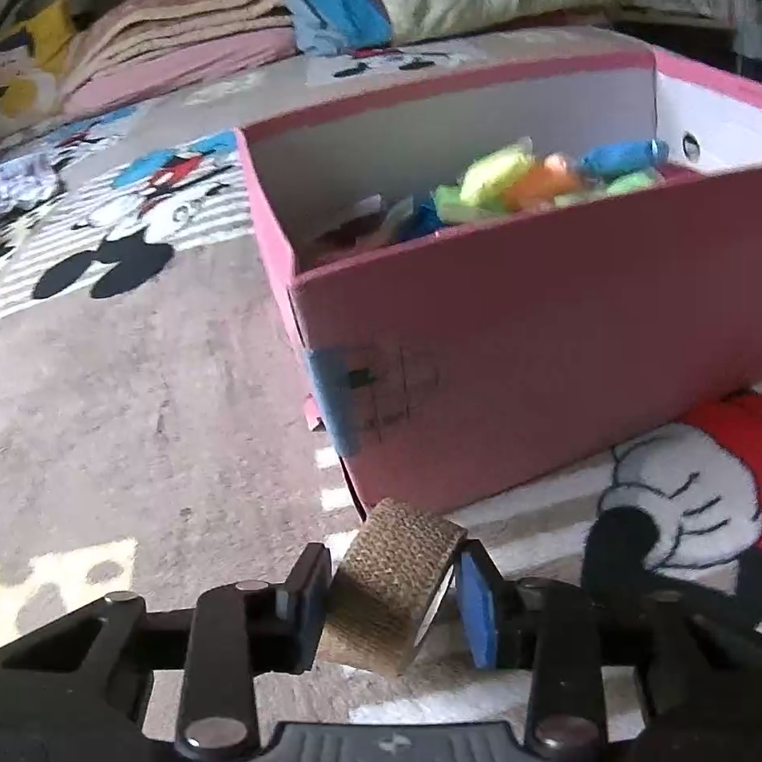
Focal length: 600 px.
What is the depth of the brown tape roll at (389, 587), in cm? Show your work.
Real size ~ 4.1 cm
Edges: (356, 668), (418, 510)
Apparent size = sqrt((418 - 356)**2 + (668 - 510)**2) = 170 px
Distance from the camera = focal length * real size / apparent size = 600 * 4.1 / 170 = 14.5 cm
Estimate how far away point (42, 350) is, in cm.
35.6
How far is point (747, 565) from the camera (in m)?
0.173
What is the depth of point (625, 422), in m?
0.215
